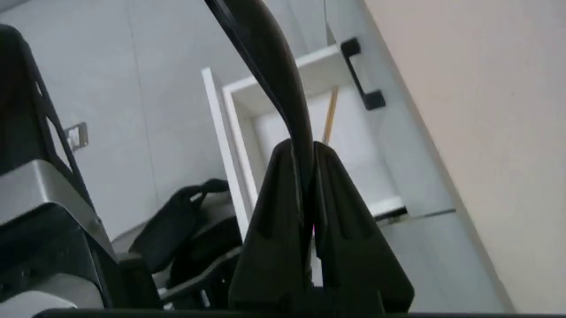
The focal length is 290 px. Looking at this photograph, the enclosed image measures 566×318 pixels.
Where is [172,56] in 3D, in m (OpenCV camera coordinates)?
(-0.477, -0.443, 1.269)

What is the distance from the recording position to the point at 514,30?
192 millimetres

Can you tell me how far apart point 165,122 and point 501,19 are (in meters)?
1.196

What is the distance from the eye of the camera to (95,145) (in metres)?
1.289

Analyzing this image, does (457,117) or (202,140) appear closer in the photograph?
(457,117)

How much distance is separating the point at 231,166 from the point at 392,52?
0.355 metres

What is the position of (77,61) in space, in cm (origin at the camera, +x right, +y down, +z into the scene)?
(-101.4, -47.9, 142.9)

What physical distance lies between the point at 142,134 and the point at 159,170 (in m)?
0.189

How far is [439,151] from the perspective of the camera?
0.179 metres

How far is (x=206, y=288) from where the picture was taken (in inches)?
30.35

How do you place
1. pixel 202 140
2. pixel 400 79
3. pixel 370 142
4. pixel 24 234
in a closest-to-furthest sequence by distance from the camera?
pixel 400 79, pixel 24 234, pixel 370 142, pixel 202 140

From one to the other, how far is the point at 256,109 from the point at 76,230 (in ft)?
1.452

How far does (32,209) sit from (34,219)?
0.037 feet

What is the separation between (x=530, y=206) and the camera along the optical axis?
0.532 feet

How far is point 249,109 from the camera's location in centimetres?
65.4

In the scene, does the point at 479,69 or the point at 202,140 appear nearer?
the point at 479,69

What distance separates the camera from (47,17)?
1.561 metres

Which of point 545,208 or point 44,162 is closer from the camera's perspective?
point 545,208

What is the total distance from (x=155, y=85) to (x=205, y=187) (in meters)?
0.666

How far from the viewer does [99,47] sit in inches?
55.35

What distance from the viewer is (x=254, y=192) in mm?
518

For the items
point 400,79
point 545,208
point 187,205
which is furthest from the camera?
point 187,205

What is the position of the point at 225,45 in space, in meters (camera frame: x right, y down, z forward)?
(-0.237, -0.470, 1.210)
